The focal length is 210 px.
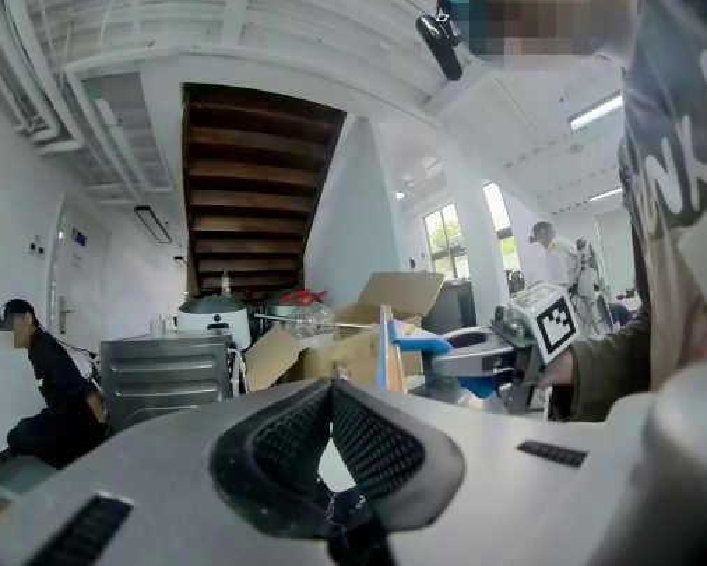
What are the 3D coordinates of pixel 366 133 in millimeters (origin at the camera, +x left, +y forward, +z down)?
(-137, 1514, -1221)

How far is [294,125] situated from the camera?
143.2cm

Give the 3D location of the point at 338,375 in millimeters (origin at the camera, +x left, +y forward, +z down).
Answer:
(48, 728, 335)

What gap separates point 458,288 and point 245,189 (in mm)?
2133

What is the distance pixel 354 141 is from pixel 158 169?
7.357 feet

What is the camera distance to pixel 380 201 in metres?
1.450

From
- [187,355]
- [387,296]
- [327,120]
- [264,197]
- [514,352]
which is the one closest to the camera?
[514,352]

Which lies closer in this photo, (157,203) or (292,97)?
(292,97)

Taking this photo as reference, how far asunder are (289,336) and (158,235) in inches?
131.20

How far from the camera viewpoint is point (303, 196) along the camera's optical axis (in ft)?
6.714

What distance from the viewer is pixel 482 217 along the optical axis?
1.622m

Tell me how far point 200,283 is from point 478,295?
2.931 metres

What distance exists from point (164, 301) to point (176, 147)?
11.801 feet

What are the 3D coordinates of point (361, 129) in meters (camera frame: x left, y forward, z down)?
(-0.097, 1.569, -1.313)

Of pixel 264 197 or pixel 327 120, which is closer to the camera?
pixel 327 120

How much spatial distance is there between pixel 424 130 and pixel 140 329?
4692 millimetres

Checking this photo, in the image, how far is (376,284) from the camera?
140.3 cm

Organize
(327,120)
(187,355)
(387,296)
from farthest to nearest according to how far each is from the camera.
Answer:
1. (327,120)
2. (387,296)
3. (187,355)

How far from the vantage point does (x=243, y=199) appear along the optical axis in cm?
172.6

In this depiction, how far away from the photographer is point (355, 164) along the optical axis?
1672 mm

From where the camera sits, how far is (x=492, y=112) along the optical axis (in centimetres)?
163.3

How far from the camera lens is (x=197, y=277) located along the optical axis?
6.702ft

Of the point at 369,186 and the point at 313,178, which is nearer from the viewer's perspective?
the point at 369,186
